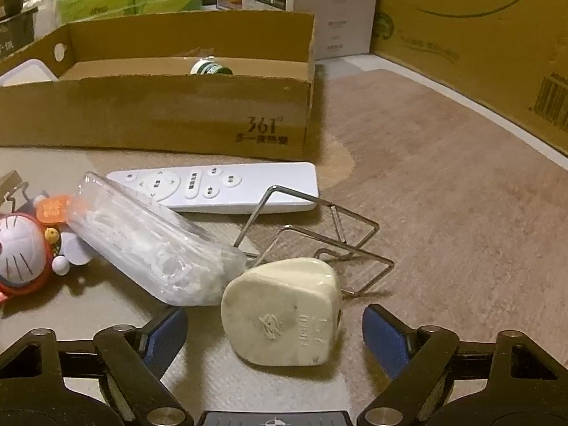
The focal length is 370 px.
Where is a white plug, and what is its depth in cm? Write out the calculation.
Pixel: (279, 311)
Opposite edges: (220, 312), (340, 312)
Size in the image = 340 − 220 = 120 px
True size ≈ 5.1 cm
Depth = focal length × true size ÷ size in the image = 370 × 5.1 ÷ 120 = 15.7 cm
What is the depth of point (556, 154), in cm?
31.4
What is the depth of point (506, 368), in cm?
6.6
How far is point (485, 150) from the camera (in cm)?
30.4
